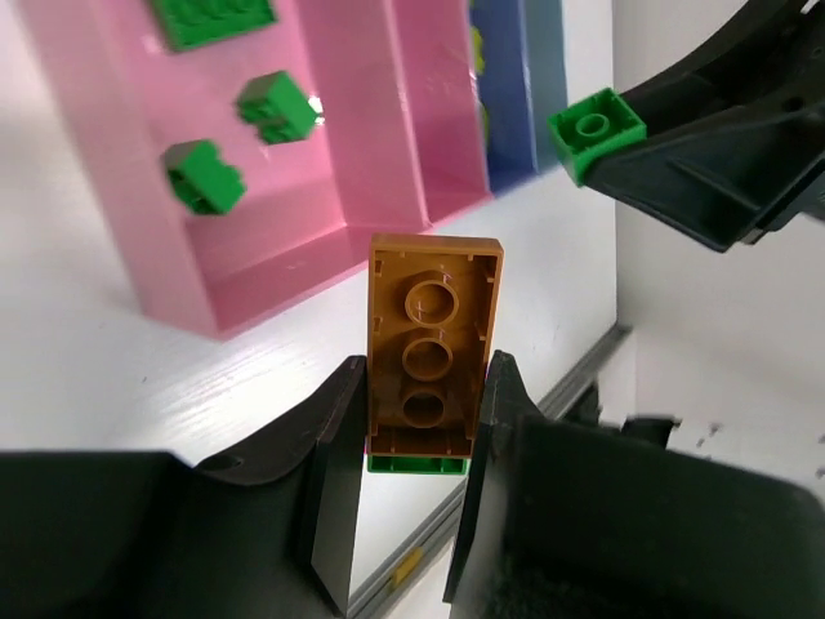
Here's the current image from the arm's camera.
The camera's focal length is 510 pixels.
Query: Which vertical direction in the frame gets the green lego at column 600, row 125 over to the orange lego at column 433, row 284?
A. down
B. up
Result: A
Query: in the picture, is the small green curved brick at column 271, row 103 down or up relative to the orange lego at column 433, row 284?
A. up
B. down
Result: A
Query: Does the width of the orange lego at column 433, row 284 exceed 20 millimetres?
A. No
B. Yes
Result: B
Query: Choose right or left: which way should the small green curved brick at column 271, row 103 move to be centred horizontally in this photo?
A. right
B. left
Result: A
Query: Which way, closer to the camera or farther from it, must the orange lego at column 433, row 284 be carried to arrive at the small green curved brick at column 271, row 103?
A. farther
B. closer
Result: A
